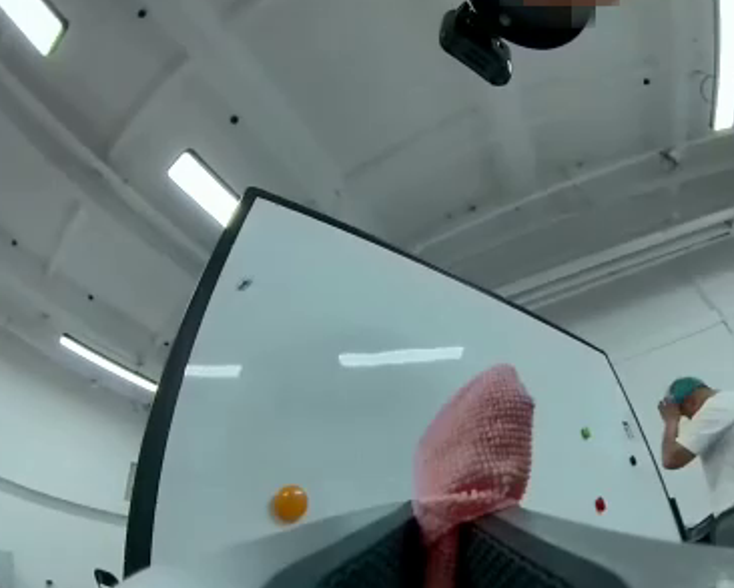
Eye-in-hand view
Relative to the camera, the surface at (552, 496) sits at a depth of 34 cm.
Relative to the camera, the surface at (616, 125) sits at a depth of 196 cm.
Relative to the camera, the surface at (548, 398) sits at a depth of 50 cm.
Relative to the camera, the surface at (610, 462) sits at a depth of 47 cm.
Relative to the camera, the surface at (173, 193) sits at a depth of 245 cm.
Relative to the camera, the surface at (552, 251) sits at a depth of 250 cm.
